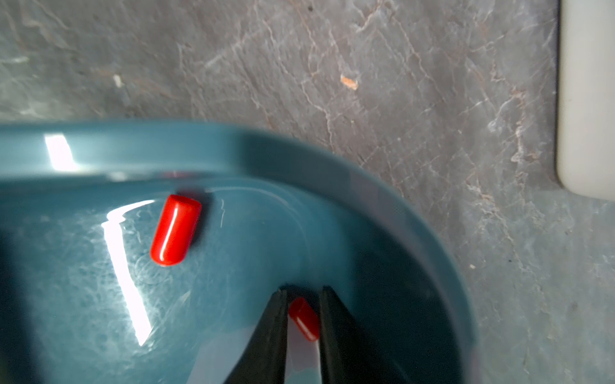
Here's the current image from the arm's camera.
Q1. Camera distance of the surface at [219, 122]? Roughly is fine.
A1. About 0.09 meters

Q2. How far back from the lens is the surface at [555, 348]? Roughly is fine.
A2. About 0.15 meters

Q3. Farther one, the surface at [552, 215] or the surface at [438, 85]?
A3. The surface at [552, 215]

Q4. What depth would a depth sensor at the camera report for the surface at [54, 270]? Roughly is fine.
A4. About 0.08 meters

